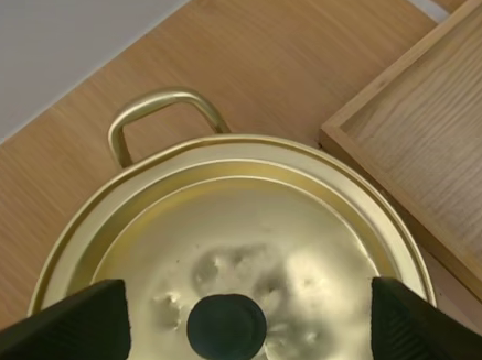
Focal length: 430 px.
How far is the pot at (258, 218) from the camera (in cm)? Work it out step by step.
Physical size: about 16.1 cm
Opposite edges: (42, 271), (426, 271)
Size in pixels = 426 - 42 = 384 px
Depth = focal length * physical size / size in pixels = 430 * 16.1 / 384 = 18.0 cm
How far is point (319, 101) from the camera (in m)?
0.286
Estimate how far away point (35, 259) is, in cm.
26.2
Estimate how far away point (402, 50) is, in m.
0.295
